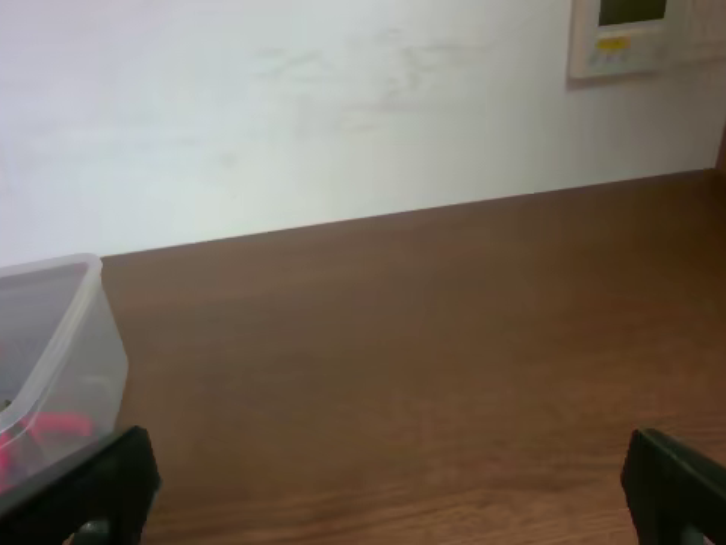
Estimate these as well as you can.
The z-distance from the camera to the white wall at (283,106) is 55.8 cm.
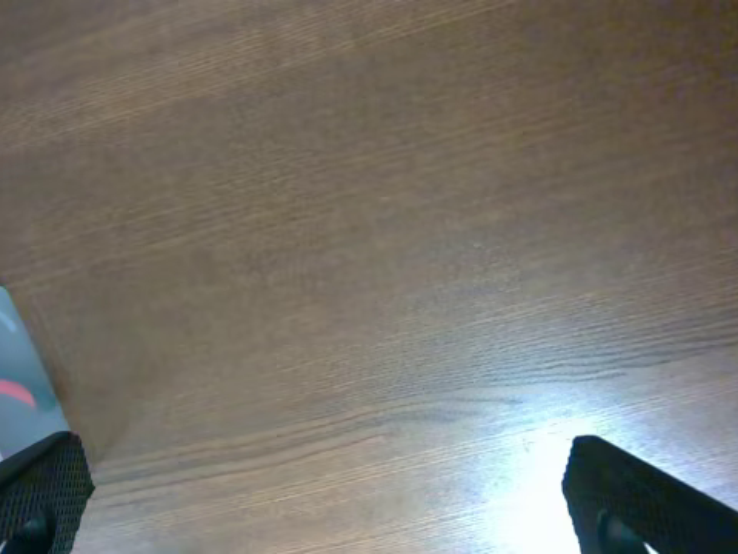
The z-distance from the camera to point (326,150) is 35.3 cm.
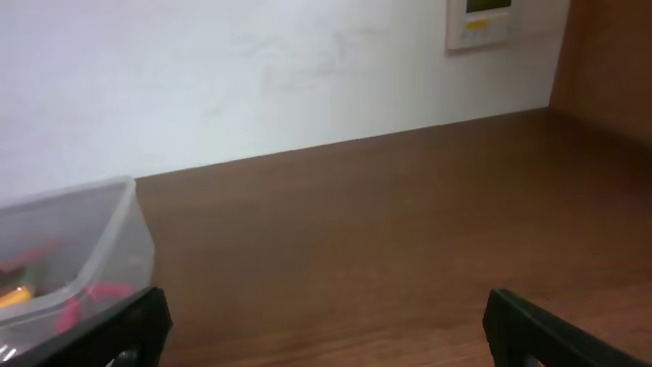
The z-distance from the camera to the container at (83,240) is 38.2 cm.
